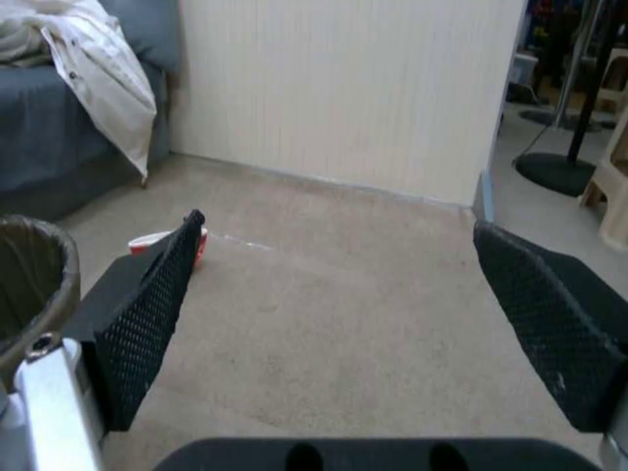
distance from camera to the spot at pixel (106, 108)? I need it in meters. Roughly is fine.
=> 0.87 meters
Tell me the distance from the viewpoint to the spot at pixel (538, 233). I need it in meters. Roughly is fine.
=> 1.01 meters
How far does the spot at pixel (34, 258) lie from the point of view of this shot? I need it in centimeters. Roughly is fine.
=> 35 centimeters
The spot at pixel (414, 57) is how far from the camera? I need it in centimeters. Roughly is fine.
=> 100 centimeters
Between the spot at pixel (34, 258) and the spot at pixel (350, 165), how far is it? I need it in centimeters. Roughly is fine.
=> 94 centimeters
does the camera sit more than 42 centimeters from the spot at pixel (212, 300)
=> Yes
